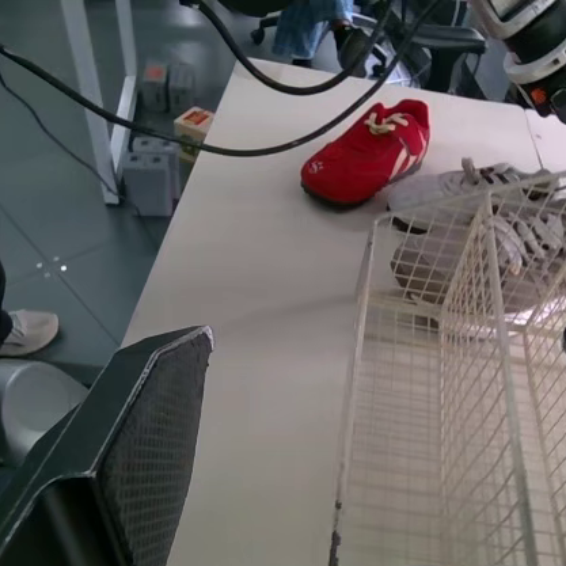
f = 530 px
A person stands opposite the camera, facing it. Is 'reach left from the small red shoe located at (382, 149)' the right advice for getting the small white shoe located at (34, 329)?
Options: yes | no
no
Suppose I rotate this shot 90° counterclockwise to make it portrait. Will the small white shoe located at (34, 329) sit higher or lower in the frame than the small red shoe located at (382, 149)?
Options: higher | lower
lower
